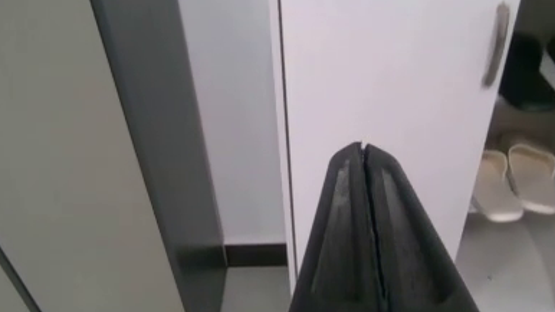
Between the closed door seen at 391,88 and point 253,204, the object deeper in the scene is point 253,204.
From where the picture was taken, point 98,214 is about 25.8 inches away.
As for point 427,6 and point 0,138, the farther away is point 0,138.
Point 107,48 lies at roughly 20.3 inches from the camera.
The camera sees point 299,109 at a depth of 21.6 inches.
